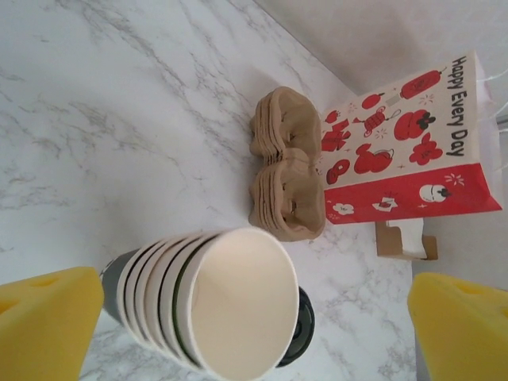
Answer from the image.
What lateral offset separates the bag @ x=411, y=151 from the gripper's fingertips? From here, 21.1 centimeters right.
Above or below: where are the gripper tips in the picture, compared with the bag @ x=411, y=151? In the picture, the gripper tips are below the bag @ x=411, y=151.
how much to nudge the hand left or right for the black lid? My estimate is 5.3 centimeters right.
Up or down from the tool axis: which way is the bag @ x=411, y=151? Shift down.
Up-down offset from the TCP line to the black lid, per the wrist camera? About 22.9 centimeters down.
